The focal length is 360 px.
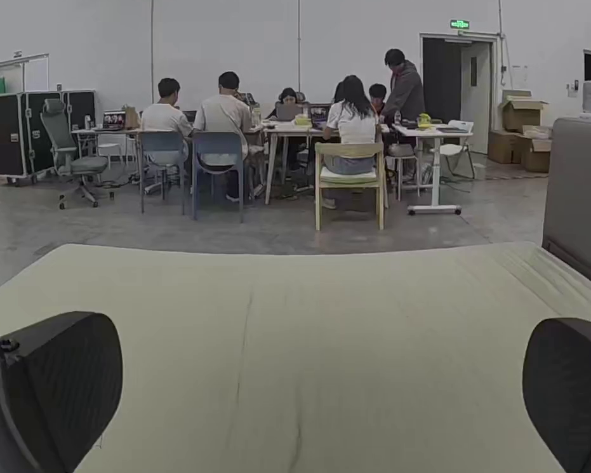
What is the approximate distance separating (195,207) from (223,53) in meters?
3.44

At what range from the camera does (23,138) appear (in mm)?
4008

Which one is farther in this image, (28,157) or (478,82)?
(478,82)

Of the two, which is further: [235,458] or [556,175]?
[556,175]

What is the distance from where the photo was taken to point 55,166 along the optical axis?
3298 mm

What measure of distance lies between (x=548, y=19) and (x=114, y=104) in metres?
8.37

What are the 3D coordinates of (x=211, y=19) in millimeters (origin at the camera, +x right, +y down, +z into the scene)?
(-1493, -3517, 5140)

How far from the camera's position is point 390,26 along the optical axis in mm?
5052

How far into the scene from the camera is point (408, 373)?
29.72 inches

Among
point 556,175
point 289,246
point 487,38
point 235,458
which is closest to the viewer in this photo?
point 235,458

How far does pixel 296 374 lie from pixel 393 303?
381 mm

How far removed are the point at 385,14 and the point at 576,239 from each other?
17.739 feet

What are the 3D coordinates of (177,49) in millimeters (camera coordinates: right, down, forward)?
(-2086, -3052, 5354)

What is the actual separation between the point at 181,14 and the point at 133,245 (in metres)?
4.53

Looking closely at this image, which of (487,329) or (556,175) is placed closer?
(487,329)

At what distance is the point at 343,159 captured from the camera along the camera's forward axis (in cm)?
282.4

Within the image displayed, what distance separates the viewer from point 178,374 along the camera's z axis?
2.559 ft

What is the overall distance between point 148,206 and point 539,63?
6857mm

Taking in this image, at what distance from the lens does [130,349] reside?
0.85 meters

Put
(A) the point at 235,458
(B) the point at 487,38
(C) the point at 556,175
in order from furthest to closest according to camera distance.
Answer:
(B) the point at 487,38, (C) the point at 556,175, (A) the point at 235,458

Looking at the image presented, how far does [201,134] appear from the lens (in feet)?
9.59

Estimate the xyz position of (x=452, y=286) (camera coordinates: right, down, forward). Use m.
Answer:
(0.486, 0.174, 1.077)

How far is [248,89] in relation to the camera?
5562mm
